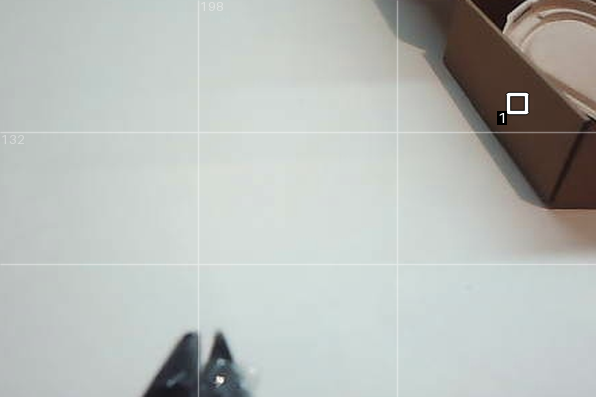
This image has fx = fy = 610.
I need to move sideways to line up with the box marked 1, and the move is 7 inches to the right.
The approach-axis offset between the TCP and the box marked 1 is 12 inches.
